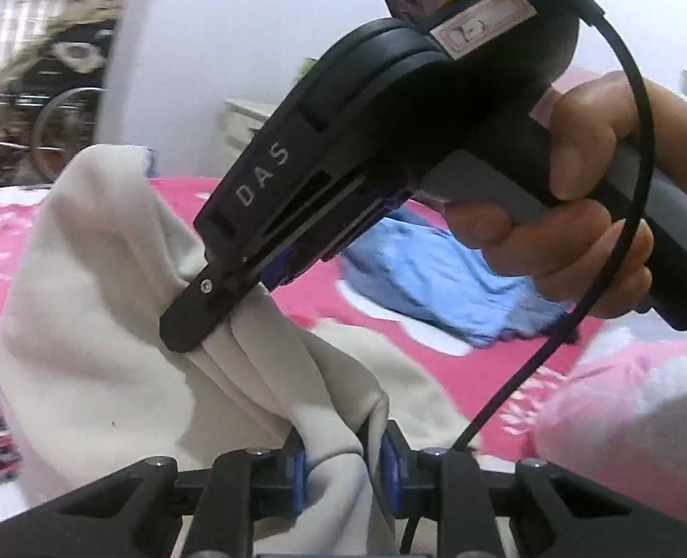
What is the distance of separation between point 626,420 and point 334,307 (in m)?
0.339

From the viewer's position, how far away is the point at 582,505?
0.072 metres

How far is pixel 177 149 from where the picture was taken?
5.279 feet

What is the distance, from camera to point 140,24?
1.297 m

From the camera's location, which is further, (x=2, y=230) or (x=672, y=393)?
(x=2, y=230)

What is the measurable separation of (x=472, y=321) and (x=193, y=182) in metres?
0.514

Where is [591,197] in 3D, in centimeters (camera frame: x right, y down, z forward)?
(7.5, -2.6, 12.3)

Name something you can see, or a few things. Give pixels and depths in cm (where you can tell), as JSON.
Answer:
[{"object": "cream garment", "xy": [96, 344]}, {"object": "blue garment", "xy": [437, 278], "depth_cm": 59.6}]

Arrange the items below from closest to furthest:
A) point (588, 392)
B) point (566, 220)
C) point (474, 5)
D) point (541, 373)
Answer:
1. point (474, 5)
2. point (566, 220)
3. point (588, 392)
4. point (541, 373)

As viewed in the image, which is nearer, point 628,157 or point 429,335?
point 628,157

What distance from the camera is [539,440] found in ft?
1.145

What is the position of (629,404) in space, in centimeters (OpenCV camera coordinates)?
(21.5, 8.9, 28.3)

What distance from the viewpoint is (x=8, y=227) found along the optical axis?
0.433 m

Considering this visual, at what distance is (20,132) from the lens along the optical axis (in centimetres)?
153.0

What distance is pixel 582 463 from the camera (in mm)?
297

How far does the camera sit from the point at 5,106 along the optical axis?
1436mm

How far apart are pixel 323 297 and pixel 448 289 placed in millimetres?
167

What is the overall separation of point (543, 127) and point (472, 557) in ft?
0.384
